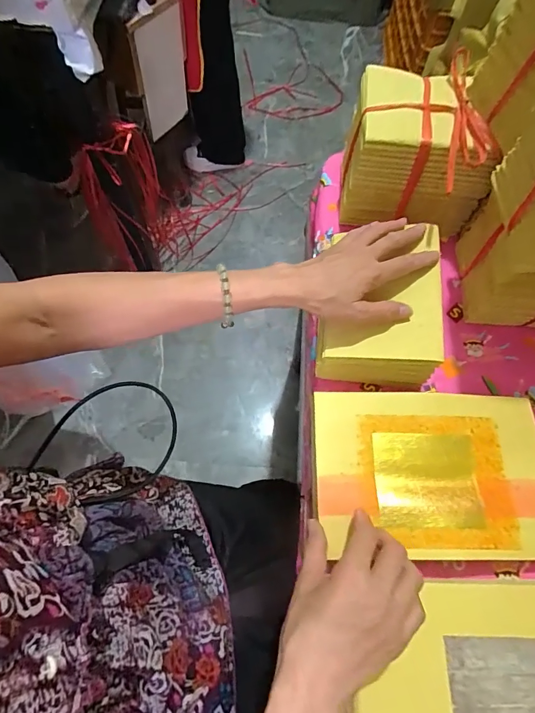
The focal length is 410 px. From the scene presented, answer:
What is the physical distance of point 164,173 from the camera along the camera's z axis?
50.22 inches

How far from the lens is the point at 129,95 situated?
1248 mm

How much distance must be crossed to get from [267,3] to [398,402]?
208.1cm

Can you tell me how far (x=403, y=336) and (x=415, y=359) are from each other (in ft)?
0.09

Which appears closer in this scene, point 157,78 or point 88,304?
point 88,304

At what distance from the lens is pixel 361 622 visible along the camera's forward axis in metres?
0.29

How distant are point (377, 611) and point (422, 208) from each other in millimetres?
446

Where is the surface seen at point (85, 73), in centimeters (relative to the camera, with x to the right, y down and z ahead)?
(-31.9, -49.7, 72.1)

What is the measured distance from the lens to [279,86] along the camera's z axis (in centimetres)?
170.1

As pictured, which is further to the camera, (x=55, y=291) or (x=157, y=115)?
(x=157, y=115)

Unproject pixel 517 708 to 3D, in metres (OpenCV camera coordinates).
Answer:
(0.203, 0.287, 0.335)

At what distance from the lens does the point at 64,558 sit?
0.33m

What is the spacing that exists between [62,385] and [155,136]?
771mm

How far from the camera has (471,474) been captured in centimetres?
40.9

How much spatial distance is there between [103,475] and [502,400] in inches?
18.74

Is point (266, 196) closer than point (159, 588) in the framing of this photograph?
No

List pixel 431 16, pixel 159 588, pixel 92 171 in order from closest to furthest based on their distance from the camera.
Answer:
1. pixel 159 588
2. pixel 92 171
3. pixel 431 16

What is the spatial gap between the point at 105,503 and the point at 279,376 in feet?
2.74

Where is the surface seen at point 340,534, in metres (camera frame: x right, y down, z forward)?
(0.068, 0.165, 0.381)

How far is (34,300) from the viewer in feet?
1.04

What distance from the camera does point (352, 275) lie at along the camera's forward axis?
0.40m

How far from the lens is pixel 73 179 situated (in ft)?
3.42

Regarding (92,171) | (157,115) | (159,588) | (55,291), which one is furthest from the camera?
(157,115)
